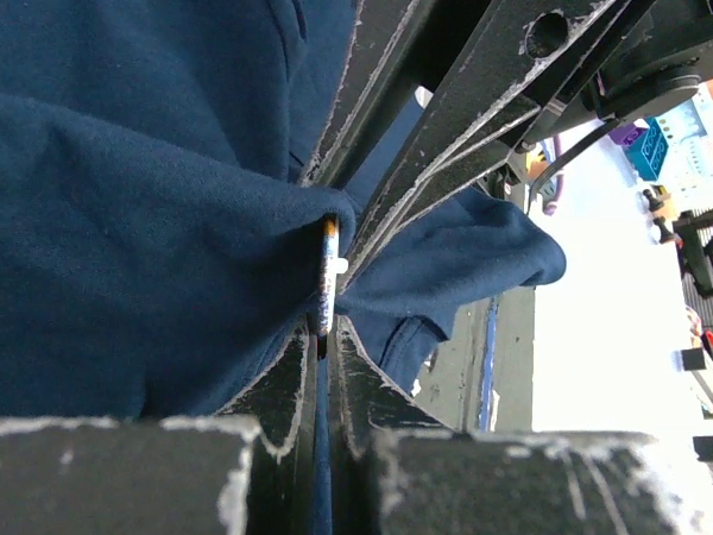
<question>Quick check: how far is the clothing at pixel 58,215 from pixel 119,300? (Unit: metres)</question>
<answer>0.027</answer>
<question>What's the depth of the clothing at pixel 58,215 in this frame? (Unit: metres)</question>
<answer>0.125</answer>
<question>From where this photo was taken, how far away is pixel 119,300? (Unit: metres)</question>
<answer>0.136</answer>
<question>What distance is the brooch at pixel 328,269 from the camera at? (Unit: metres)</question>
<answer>0.132</answer>
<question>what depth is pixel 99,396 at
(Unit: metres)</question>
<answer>0.134</answer>
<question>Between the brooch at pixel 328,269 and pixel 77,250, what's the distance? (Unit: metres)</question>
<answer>0.065</answer>
